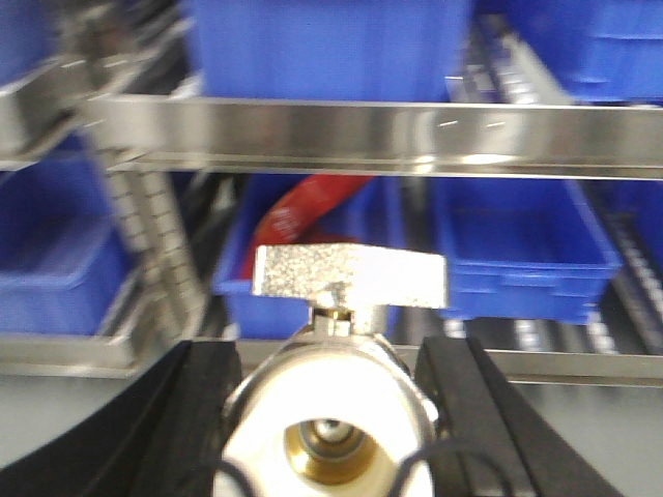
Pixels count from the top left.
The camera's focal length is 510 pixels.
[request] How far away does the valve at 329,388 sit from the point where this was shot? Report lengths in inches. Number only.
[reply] 4
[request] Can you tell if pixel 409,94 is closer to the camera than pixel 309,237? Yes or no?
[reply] yes
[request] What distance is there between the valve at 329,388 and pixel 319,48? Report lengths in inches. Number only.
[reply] 23
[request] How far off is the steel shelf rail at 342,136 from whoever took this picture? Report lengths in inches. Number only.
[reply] 26
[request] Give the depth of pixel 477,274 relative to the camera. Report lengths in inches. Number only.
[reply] 42
